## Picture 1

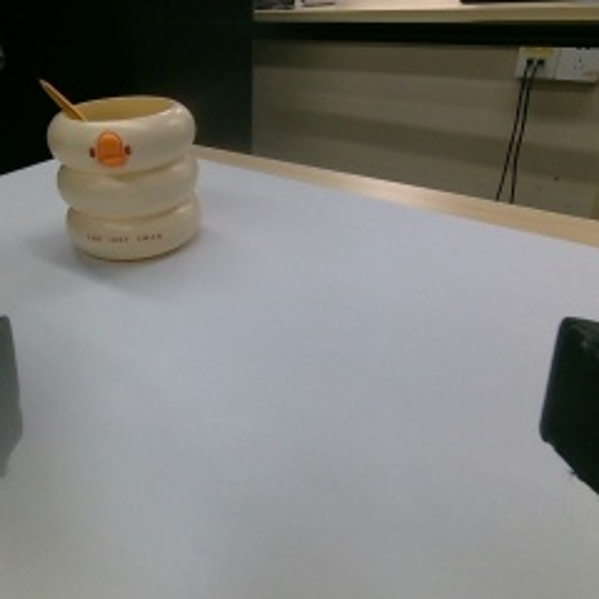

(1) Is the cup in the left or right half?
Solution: Left
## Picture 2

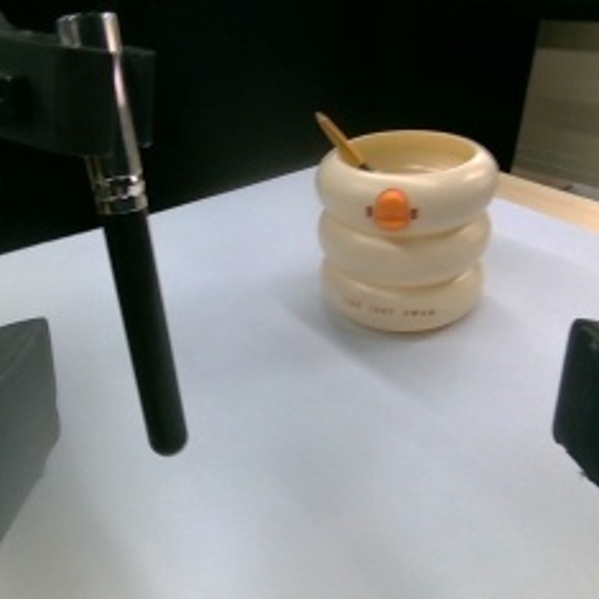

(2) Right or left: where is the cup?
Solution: Right
